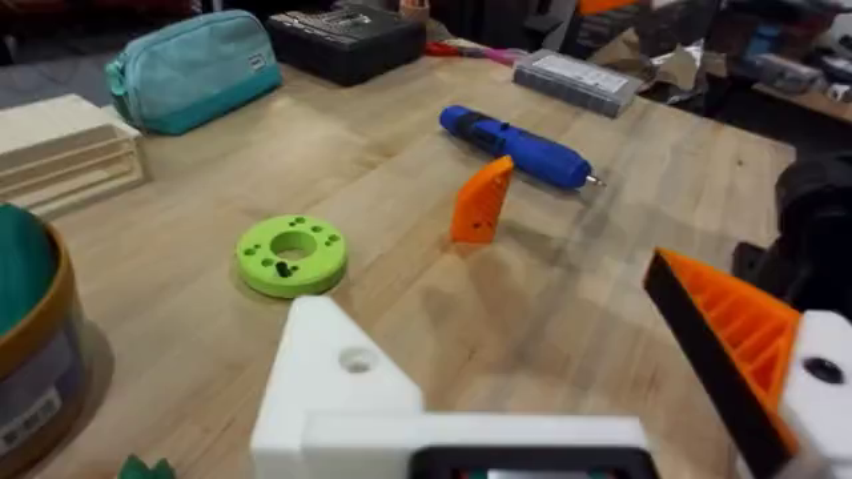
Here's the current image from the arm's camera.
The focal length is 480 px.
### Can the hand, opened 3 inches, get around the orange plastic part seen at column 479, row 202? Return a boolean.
True

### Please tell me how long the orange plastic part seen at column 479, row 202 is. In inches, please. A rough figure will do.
3 inches

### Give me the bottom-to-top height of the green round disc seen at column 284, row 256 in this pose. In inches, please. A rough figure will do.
1 inch

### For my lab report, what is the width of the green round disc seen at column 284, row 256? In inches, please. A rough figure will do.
3 inches

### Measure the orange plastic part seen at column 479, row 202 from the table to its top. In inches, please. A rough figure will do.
3 inches

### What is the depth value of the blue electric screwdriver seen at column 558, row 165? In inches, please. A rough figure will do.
22 inches

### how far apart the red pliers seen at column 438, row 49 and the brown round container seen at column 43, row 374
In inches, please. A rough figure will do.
31 inches

